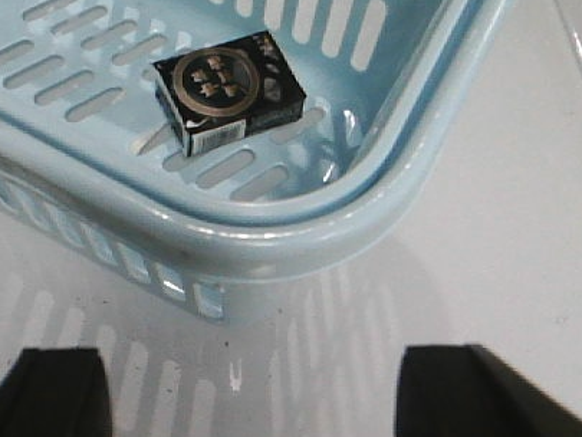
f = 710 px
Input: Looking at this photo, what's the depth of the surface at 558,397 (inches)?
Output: Measured from the camera, the surface at 558,397 is 14.7 in away.
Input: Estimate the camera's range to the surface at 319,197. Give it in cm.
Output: From the viewpoint of this photo, the surface at 319,197 is 19.5 cm away.
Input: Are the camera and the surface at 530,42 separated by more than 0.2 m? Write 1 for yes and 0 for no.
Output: 1
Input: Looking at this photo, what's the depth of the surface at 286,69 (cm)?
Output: From the viewpoint of this photo, the surface at 286,69 is 40.9 cm away.
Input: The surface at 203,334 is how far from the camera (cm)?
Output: The surface at 203,334 sits 36.5 cm from the camera.
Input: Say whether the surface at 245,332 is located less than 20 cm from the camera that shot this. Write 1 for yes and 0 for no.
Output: 0
